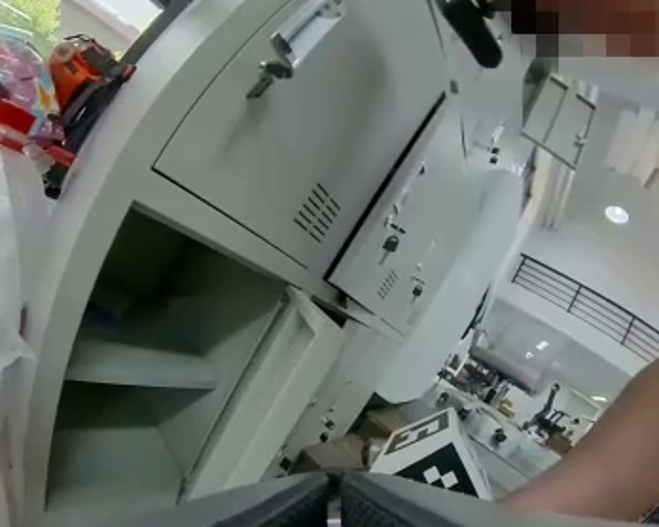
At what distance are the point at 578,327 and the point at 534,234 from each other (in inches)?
94.40

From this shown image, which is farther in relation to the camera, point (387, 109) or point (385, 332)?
point (385, 332)

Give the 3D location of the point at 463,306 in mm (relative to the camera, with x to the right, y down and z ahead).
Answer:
(555, 159, 1110)

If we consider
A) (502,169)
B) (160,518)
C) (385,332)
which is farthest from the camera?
(502,169)

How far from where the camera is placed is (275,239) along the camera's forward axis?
0.368m

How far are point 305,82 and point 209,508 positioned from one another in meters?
0.373

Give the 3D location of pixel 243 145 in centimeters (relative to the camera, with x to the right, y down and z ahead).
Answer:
(-8.7, -12.3, 29.0)

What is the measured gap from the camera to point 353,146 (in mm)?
404

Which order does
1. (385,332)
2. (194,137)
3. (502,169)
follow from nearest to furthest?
(194,137), (385,332), (502,169)

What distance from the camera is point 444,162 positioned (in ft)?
1.901

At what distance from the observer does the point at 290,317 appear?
42.9 centimetres

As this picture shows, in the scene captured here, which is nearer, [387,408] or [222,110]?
[222,110]

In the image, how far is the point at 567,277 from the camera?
18.029ft

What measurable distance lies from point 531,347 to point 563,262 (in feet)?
6.981

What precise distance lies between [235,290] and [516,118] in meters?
1.040

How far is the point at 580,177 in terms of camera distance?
15.055 feet

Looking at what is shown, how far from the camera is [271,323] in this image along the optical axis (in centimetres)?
44.1

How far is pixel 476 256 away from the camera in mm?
1055

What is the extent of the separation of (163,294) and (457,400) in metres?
1.770

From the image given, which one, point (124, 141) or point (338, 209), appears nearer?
point (124, 141)

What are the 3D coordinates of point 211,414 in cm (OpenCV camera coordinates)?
(-22.0, 26.2, 44.4)

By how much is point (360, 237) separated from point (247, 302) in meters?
0.221

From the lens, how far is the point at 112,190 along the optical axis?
0.215 m
